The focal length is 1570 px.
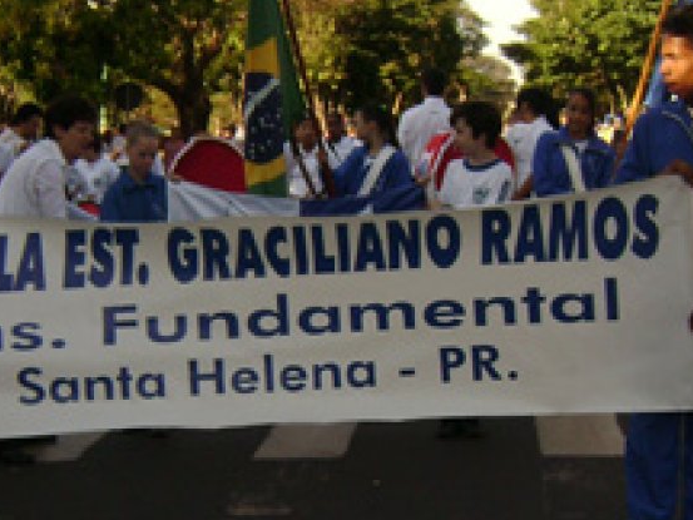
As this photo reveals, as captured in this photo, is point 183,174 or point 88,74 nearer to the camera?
point 183,174

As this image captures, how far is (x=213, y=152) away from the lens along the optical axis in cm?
1044

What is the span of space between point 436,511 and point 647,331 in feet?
5.41

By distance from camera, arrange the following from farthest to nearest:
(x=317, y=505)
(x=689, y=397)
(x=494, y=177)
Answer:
1. (x=494, y=177)
2. (x=317, y=505)
3. (x=689, y=397)

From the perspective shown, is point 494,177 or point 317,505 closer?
point 317,505

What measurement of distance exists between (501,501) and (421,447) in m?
1.43

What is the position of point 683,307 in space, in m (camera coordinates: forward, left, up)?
(5.71, -1.24, -0.17)

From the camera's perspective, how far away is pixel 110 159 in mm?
14626

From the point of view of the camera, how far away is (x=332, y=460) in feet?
26.9

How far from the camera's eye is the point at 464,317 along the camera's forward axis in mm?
5945

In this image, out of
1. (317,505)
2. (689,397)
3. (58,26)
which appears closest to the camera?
(689,397)

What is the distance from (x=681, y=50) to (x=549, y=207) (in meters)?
0.76

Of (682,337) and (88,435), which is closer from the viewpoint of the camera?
(682,337)

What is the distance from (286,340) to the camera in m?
5.99

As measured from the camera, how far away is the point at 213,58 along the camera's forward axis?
4304 centimetres

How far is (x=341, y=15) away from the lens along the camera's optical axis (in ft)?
180

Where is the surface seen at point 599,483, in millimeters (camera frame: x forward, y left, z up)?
(7471, -1221, -1075)

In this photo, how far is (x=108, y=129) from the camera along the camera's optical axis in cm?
2628

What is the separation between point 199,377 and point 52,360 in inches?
22.0

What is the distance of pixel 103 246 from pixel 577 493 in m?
2.61

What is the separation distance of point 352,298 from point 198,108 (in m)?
36.5

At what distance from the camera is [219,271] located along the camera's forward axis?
6.04m

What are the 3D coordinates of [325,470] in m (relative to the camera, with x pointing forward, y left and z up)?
(7.95, 0.11, -1.07)
